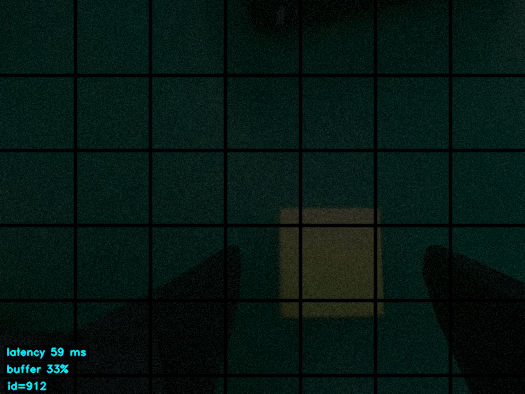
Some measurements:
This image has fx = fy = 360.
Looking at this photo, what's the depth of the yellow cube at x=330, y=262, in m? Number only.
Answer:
0.109
